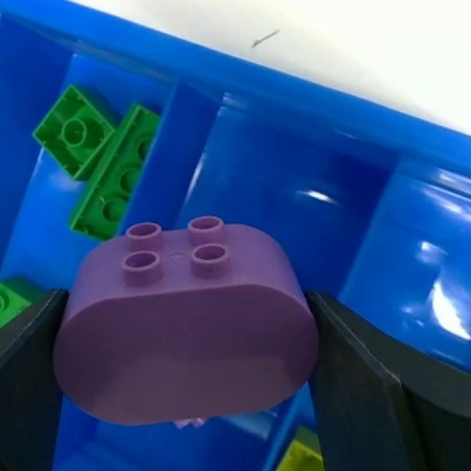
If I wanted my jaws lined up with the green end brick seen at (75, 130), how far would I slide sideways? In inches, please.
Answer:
left: 2.1
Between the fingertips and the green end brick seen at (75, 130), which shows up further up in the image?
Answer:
The green end brick seen at (75, 130)
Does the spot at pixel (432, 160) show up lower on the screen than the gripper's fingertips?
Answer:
No
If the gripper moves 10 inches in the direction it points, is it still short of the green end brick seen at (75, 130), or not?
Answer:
No
